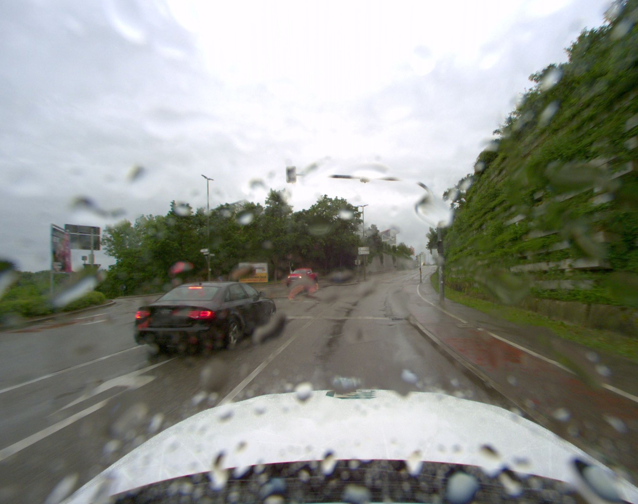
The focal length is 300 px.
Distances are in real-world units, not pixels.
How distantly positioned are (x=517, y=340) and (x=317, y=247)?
132 feet

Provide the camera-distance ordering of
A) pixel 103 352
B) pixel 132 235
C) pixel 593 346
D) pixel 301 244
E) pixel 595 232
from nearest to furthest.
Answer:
pixel 593 346, pixel 103 352, pixel 595 232, pixel 301 244, pixel 132 235

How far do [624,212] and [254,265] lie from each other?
3832cm

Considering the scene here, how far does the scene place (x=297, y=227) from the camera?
44767 millimetres

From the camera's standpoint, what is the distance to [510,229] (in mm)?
12843

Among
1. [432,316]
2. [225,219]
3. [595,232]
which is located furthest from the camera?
[225,219]

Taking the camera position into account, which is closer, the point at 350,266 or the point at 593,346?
the point at 593,346

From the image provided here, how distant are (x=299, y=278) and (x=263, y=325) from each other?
2140cm

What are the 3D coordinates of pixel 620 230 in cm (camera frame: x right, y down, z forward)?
(733, -53, 680)

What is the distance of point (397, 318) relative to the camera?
10.3 metres

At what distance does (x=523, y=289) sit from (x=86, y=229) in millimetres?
23444

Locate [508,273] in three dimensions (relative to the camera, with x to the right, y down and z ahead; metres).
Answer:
(7.66, 0.86, 11.56)

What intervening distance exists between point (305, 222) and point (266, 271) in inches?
374

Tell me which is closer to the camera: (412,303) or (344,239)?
(412,303)

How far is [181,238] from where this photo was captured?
40.3 metres

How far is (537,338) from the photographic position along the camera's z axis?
19.4ft

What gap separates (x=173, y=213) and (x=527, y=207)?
39.9 meters

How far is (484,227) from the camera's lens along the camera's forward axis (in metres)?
17.6

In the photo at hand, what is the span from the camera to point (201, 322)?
222 inches

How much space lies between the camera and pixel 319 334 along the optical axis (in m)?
7.75

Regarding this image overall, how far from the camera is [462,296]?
1604 cm

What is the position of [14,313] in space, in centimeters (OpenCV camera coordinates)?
(-1027, 211, 1126)

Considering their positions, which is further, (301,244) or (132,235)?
(132,235)
